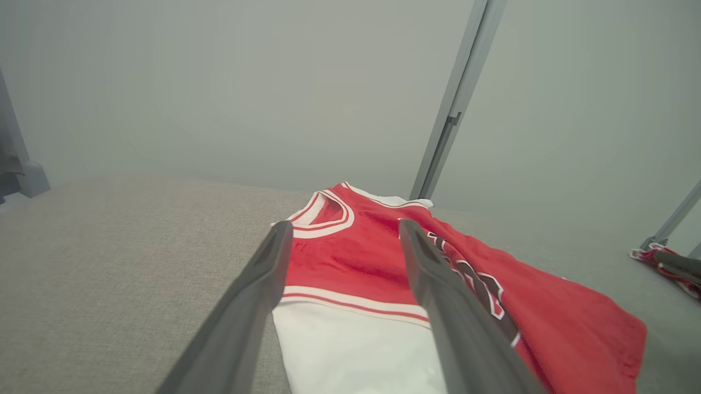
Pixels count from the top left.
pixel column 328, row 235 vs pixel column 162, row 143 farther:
pixel column 162, row 143
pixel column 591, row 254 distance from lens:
42.5 cm
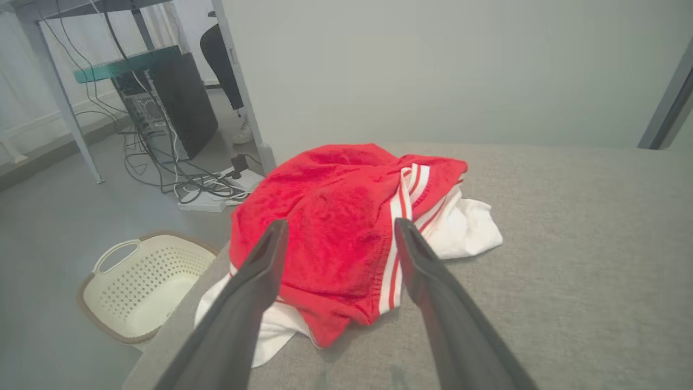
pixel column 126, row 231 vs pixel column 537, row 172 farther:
pixel column 126, row 231
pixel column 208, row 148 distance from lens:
161.5 cm
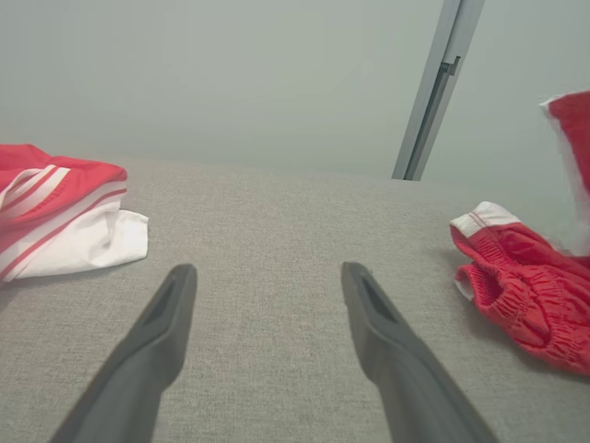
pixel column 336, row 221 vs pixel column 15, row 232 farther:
pixel column 336, row 221
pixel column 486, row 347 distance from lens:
23.5 cm
